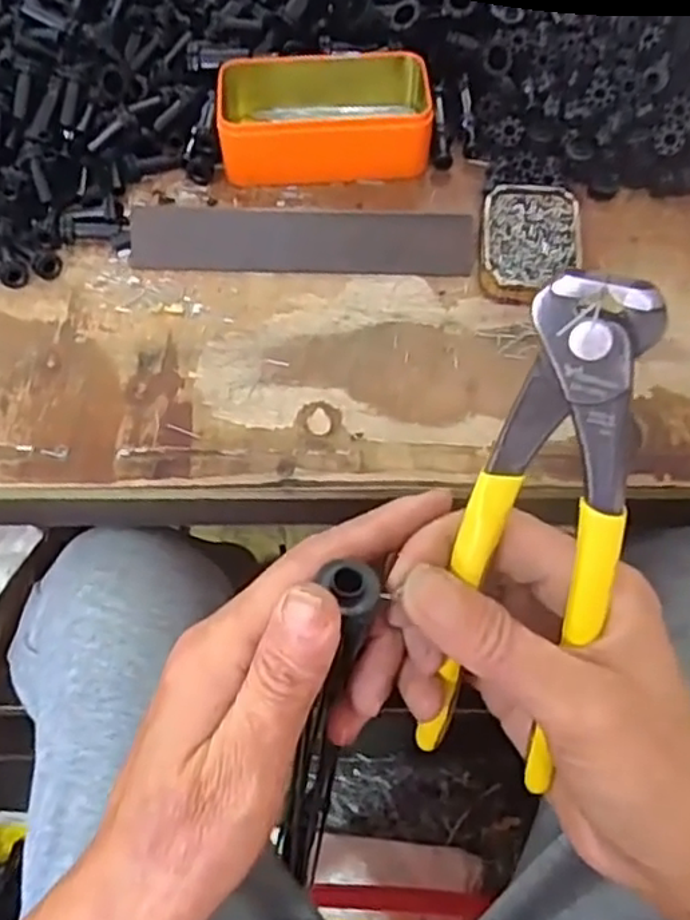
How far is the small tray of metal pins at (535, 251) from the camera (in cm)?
50.4
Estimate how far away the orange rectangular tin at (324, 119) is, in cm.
54.9
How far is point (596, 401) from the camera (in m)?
0.217
